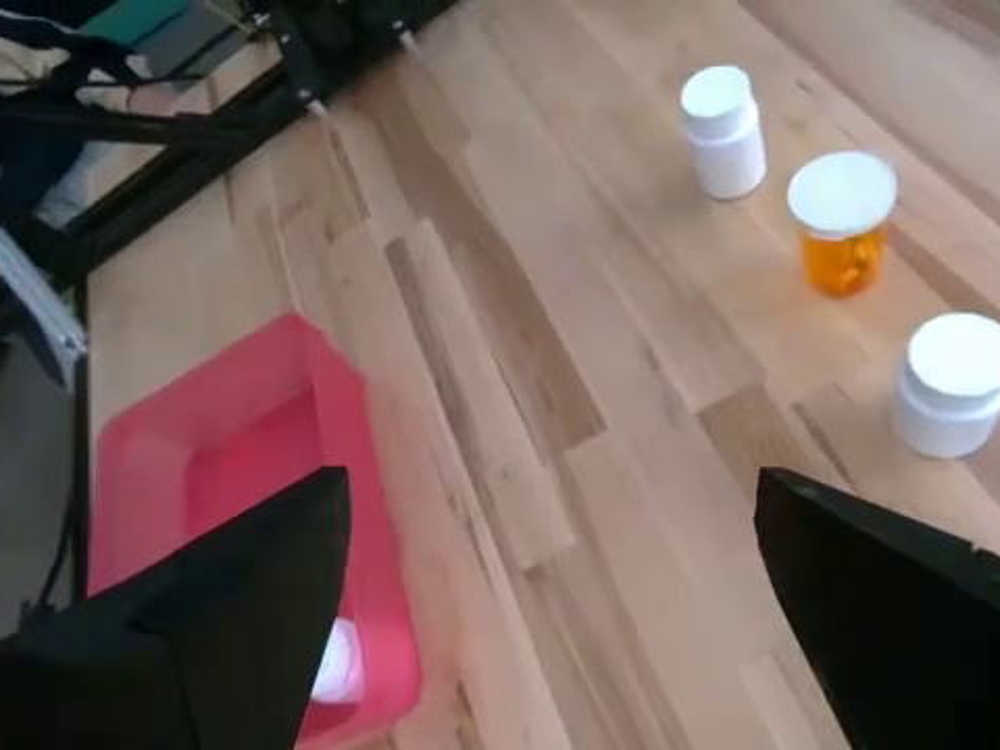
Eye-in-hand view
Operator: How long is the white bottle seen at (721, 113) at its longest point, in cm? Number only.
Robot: 7.6
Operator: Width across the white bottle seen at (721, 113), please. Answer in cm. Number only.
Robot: 3.8
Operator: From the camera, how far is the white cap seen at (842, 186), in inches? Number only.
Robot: 12.2
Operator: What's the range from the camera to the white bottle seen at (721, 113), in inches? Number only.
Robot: 13.9
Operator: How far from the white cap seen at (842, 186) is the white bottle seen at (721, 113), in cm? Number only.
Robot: 7.8
